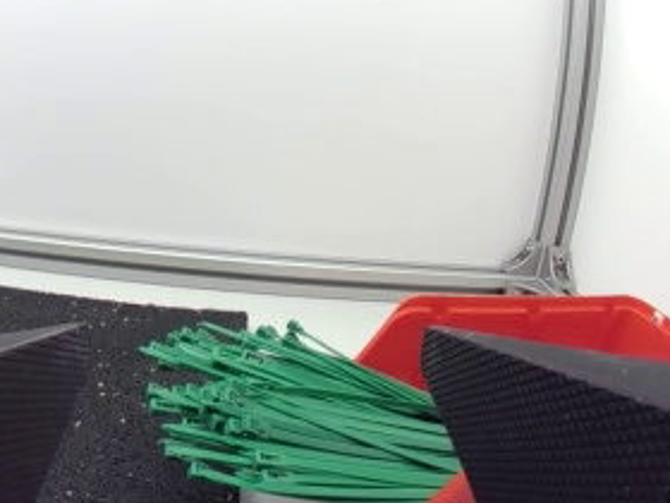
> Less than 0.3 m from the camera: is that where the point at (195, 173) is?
no
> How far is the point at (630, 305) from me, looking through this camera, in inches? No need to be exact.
Depth: 14 in.
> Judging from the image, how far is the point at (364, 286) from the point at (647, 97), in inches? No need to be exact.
About 15 in.
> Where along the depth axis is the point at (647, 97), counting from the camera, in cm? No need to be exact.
Roughly 49 cm.
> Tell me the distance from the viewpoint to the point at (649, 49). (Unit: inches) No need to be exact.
About 19 in from the camera.
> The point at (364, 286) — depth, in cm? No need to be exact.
Estimated at 64 cm.
